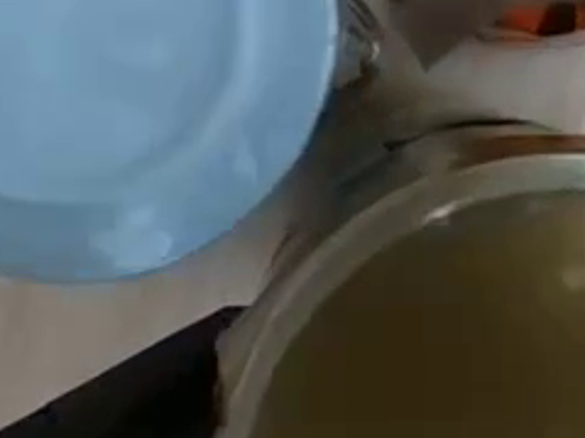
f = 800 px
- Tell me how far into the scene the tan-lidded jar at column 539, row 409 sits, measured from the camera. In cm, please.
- Seen from the camera, the tan-lidded jar at column 539, row 409 lies at a depth of 6.8 cm.
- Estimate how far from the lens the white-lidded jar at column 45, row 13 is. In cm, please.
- Seen from the camera, the white-lidded jar at column 45, row 13 lies at a depth of 6.4 cm.
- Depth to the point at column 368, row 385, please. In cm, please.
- Relative to the camera, the point at column 368, row 385 sits at a depth of 7.0 cm.
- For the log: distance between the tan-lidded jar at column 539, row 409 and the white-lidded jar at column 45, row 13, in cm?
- Straight-line distance, the tan-lidded jar at column 539, row 409 to the white-lidded jar at column 45, row 13: 5.2 cm.
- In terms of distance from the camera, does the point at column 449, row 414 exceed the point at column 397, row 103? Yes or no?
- no
